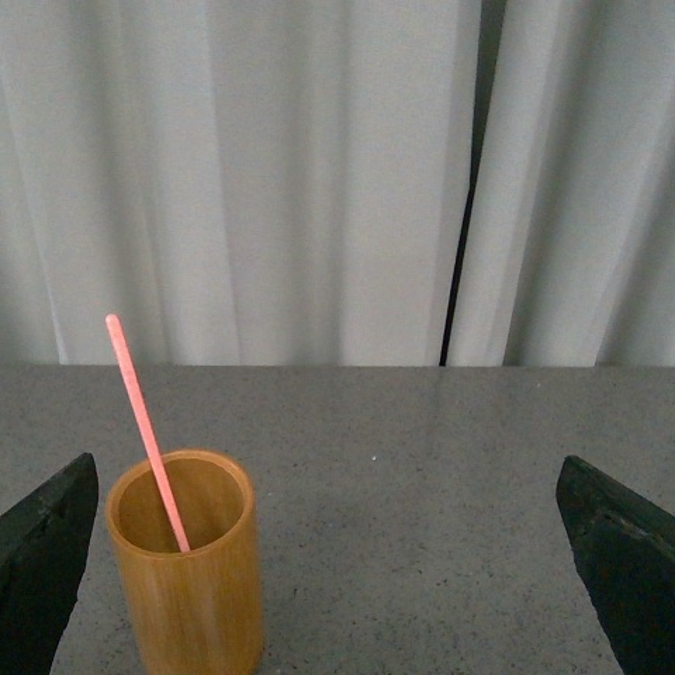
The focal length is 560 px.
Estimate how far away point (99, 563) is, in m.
0.41
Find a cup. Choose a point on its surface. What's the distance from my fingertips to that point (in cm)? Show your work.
Where the fingertips would meet: pixel (315, 470), depth ~ 10.0 cm
Cup: pixel (193, 601), depth ~ 26.9 cm
Forward = object depth - fingertip depth = 26.9 - 10.0 = 16.9 cm
Right of the fingertips ~ -4.5 cm
Down from the fingertips ~ 10.1 cm
Straight-line distance = sqrt(forward**2 + right**2 + down**2) = sqrt(16.9**2 + (-4.5)**2 + 10.1**2) = 20.2 cm
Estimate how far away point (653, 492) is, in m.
0.47
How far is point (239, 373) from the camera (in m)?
0.63
